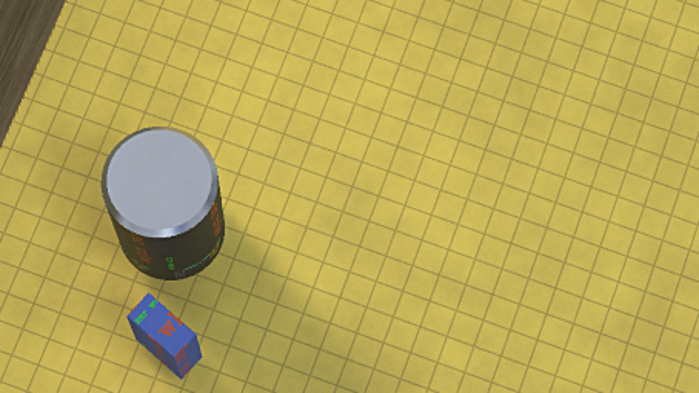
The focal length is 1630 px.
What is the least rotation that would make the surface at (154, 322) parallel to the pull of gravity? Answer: 90°.
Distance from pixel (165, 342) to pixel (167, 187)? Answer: 10 centimetres.
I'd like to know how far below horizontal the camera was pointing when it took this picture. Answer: 72°.
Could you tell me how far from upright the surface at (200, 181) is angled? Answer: 90°.
